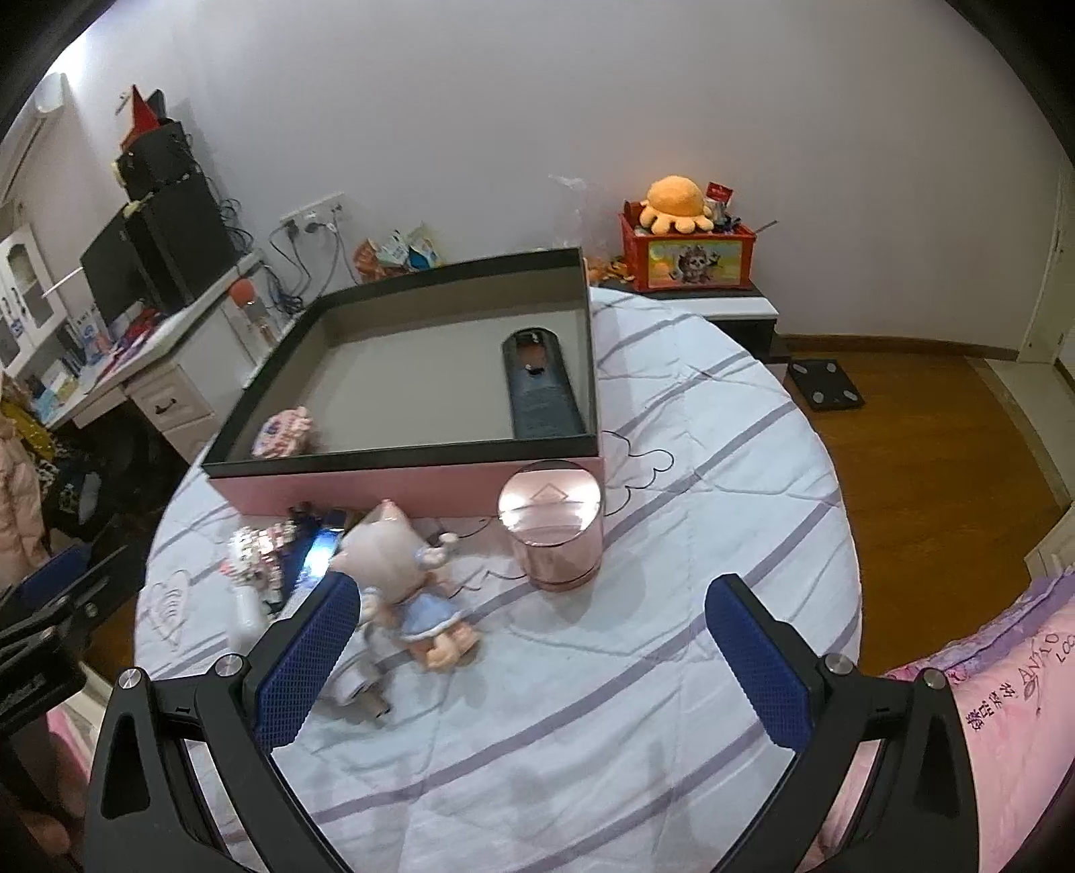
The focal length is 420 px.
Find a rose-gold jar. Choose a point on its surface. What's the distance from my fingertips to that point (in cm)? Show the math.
Where the fingertips would meet: pixel (532, 574), depth ≈ 12.9 cm
Rose-gold jar: pixel (555, 531), depth ≈ 17.1 cm
Ahead = object depth - fingertip depth = 17.1 - 12.9 = 4.2 cm
Right of the fingertips ≈ 1.0 cm
Down from the fingertips ≈ -0.7 cm
Distance = √(ahead² + right² + down²) = √(4.2² + 1.0² + (-0.7)²) = 4.4 cm
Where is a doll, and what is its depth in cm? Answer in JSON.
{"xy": [410, 571], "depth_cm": 17.8}
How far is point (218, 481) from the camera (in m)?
0.244
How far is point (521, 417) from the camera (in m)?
0.268
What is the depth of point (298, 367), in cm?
35.7
